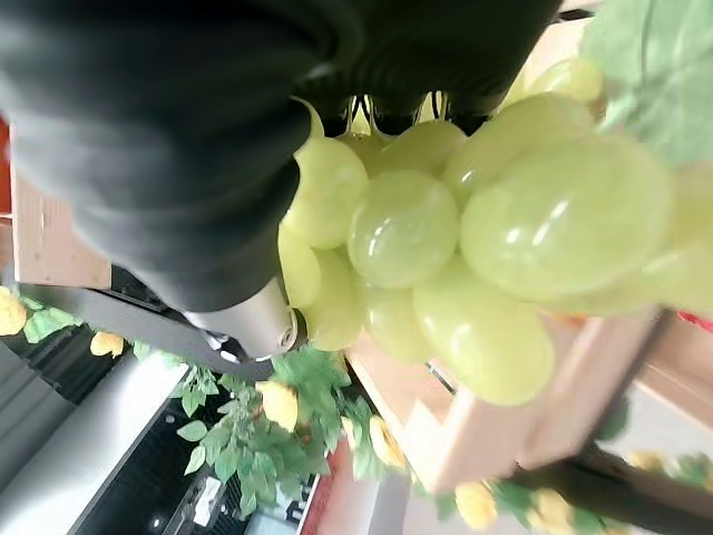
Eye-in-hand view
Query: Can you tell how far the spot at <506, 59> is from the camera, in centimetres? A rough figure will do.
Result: 7
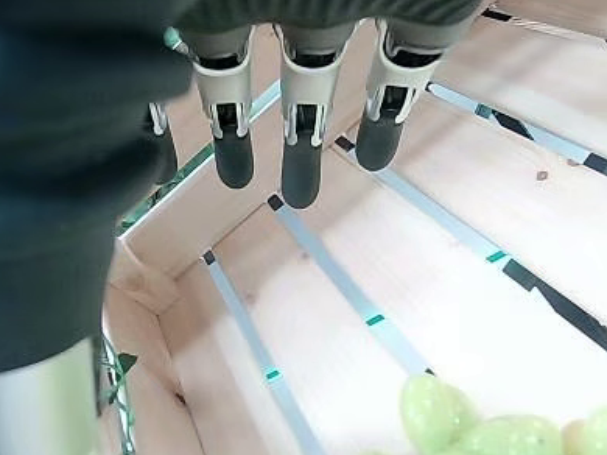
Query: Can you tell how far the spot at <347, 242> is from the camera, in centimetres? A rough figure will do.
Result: 33
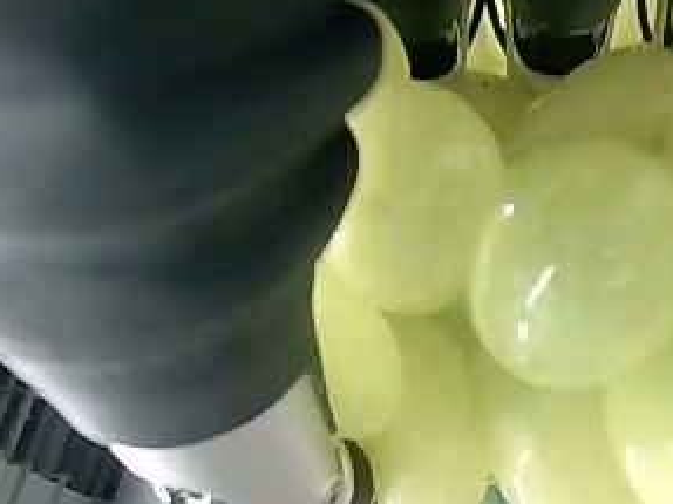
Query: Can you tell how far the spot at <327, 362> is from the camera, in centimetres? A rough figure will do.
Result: 10
